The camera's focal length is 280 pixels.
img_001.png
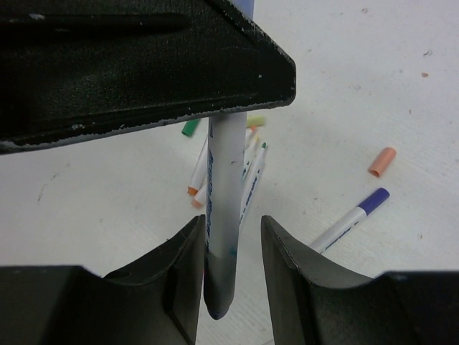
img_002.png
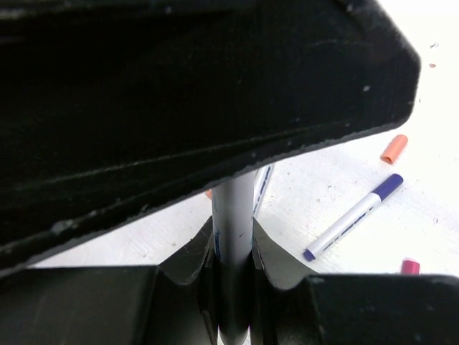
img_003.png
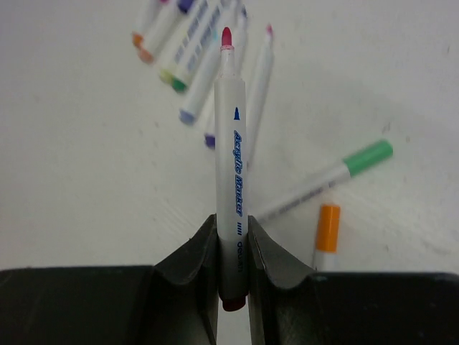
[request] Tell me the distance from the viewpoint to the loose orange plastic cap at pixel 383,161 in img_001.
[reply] approx. 28.1 cm
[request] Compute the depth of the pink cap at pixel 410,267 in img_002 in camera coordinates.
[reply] approx. 25.4 cm
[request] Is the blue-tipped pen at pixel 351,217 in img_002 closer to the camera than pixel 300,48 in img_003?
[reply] nope
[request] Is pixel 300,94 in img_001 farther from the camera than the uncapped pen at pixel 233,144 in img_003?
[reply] yep
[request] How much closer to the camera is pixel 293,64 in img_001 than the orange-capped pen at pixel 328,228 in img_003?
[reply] 10.2 cm
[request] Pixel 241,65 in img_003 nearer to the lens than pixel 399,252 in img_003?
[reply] nope
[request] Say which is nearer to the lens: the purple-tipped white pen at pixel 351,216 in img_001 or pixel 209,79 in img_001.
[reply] pixel 209,79 in img_001
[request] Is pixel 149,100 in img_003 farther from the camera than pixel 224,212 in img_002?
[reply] yep
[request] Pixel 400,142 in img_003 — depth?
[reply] approx. 18.6 cm
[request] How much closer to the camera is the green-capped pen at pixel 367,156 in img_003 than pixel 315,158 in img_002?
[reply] 12.4 cm
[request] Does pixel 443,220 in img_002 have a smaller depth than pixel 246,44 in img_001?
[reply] nope
